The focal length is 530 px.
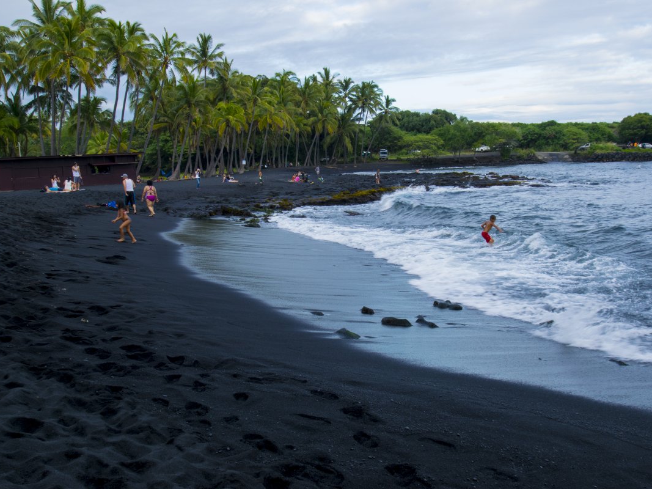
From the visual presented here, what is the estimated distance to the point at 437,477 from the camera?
314 cm

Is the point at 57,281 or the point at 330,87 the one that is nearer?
the point at 57,281

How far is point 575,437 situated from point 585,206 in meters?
22.5

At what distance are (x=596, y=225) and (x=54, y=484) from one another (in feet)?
59.5

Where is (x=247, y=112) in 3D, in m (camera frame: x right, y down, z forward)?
(-7.68, -12.84, 51.50)

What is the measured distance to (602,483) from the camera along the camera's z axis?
3.19 metres

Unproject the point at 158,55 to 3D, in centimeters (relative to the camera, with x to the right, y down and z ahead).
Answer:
(-1190, -1340, 3758)

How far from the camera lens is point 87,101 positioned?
37.7m

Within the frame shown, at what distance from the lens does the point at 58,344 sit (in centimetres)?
476

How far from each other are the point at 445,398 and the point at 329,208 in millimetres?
21973

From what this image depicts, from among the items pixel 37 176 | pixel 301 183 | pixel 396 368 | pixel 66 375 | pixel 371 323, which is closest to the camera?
pixel 66 375

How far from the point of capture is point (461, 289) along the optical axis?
900 cm

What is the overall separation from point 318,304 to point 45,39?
108ft

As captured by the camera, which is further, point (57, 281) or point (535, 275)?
point (535, 275)

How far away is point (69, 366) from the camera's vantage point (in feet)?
14.1

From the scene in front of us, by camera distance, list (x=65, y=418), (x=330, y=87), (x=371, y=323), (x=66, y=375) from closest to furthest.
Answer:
(x=65, y=418)
(x=66, y=375)
(x=371, y=323)
(x=330, y=87)

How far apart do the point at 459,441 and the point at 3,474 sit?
107 inches

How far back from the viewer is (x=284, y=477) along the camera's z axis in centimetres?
300

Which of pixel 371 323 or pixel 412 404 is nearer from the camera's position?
pixel 412 404

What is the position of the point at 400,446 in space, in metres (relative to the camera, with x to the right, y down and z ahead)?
(0.49, 1.32, 3.46)

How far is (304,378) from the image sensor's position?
4626mm

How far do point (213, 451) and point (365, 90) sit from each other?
234ft

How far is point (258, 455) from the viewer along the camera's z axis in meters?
3.22
